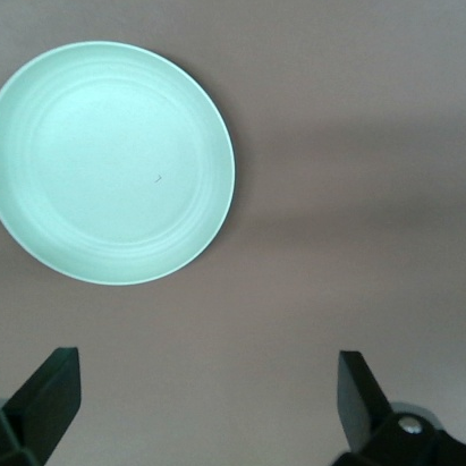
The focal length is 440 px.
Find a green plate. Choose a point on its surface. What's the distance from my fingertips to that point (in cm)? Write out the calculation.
Where the fingertips would meet: pixel (213, 359), depth: about 16.4 cm
Green plate: pixel (109, 159), depth: about 41.6 cm
Ahead = object depth - fingertip depth = 41.6 - 16.4 = 25.2 cm
Right of the fingertips: about -11.5 cm
Down from the fingertips: about -9.9 cm
Total distance = sqrt(ahead^2 + right^2 + down^2) = sqrt(25.2^2 + (-11.5)^2 + (-9.9)^2) = 29.4 cm
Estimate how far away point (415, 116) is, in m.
0.42
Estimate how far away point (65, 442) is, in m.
0.51
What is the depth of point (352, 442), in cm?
12.8
